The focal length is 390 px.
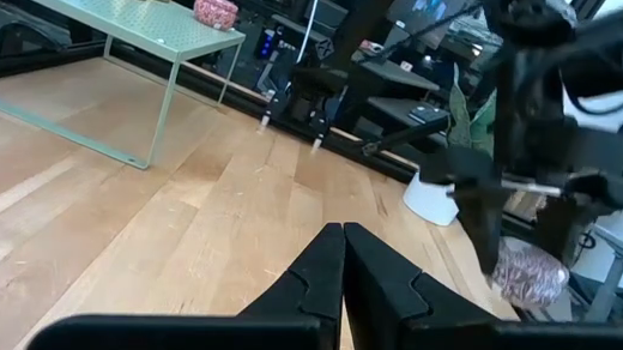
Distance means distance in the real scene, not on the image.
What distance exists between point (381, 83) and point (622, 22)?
86.4 cm

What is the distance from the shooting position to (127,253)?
12.08 inches

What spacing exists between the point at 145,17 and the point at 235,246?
288 mm

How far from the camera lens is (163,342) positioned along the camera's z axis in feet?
0.114

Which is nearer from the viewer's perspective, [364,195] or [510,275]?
[510,275]

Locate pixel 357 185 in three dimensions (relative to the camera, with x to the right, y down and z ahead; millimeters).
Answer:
(78, 17, 661)

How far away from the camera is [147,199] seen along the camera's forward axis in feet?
1.243

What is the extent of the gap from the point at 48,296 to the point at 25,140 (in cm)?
20.4

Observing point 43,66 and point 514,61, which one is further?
point 43,66

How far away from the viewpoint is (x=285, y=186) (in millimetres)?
536

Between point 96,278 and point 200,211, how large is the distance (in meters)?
0.137

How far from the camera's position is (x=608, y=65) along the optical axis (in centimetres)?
30.8

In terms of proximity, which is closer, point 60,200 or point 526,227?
point 60,200

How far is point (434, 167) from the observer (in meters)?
0.338

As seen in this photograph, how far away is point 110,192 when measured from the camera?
14.31 inches

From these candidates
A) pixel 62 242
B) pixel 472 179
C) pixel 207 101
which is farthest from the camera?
pixel 207 101

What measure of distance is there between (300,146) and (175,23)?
0.298 metres

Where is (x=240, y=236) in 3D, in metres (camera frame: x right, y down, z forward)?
(-0.072, 0.062, 0.392)

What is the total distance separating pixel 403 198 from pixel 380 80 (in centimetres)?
54.6

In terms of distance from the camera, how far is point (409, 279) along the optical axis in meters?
0.071

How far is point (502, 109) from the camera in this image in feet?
1.157

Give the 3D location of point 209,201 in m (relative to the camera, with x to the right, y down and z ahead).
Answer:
(-0.112, 0.029, 0.421)

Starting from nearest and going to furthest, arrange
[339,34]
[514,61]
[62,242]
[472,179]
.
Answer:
[62,242] < [472,179] < [514,61] < [339,34]
